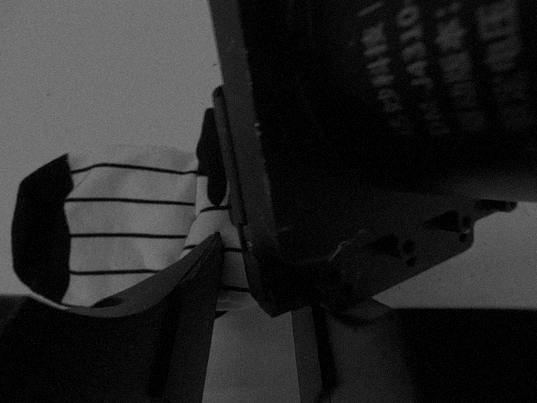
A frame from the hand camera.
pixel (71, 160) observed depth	17 cm
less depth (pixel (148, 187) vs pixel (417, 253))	pixel (417, 253)
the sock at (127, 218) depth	17 cm
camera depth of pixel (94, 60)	17 cm
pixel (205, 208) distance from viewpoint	16 cm
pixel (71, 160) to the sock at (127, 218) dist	4 cm
